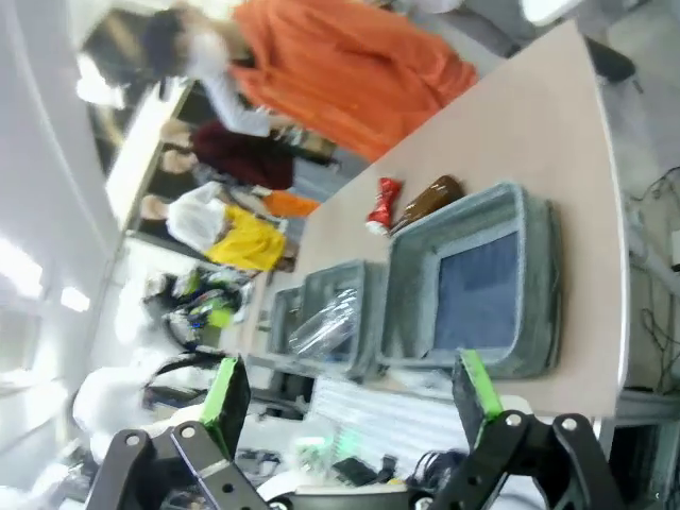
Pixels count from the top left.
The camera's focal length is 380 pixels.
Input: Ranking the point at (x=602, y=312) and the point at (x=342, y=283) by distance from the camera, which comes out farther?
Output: The point at (x=342, y=283)
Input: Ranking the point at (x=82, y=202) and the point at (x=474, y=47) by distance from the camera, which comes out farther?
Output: The point at (x=82, y=202)
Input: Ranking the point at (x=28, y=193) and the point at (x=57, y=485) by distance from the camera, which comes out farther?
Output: The point at (x=57, y=485)
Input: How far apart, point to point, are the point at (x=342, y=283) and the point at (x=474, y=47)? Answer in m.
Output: About 2.06 meters
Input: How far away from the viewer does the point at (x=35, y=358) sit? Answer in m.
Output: About 2.87 meters
